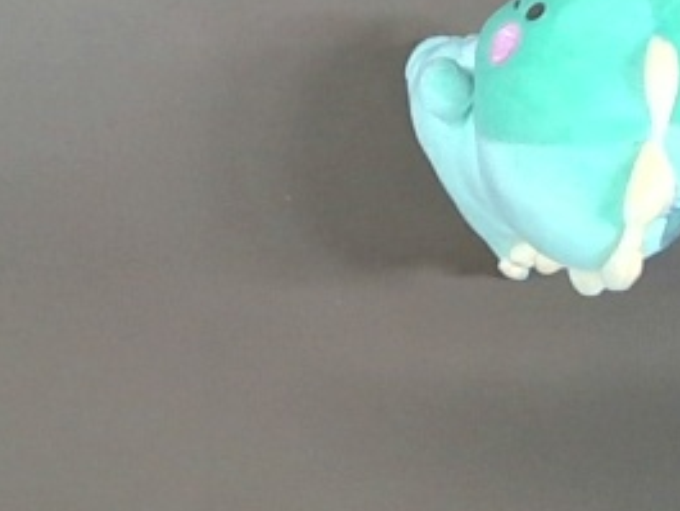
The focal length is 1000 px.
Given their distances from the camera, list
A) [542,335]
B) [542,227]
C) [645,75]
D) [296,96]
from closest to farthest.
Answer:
1. [645,75]
2. [542,227]
3. [296,96]
4. [542,335]

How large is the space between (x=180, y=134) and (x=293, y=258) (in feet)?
0.299

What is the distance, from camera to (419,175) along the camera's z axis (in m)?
0.544

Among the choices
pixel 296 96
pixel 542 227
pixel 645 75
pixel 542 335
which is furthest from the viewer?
pixel 542 335

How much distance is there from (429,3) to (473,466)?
0.257m

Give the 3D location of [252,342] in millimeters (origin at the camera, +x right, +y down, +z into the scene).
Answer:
(-49, 48, 553)

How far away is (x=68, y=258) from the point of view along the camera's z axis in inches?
21.14

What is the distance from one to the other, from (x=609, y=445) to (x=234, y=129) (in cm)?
27.4

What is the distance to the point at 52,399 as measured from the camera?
55.0cm

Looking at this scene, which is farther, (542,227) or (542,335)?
(542,335)

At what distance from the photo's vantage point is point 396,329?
1.831 feet

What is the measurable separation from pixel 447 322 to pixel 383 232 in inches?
2.43

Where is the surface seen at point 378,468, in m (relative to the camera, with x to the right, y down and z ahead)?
(0.020, 0.119, 0.572)

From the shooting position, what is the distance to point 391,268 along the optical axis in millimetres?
551

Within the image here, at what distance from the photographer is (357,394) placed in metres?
0.563

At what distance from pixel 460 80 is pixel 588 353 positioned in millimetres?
203

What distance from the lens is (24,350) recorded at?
544 mm

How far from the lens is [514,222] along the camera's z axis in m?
0.421

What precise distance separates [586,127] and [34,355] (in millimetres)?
330

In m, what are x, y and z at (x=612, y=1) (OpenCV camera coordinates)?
(0.099, -0.093, 0.367)

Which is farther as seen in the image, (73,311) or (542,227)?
(73,311)

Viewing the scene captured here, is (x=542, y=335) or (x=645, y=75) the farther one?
(x=542, y=335)

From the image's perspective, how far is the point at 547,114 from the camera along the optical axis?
0.374m
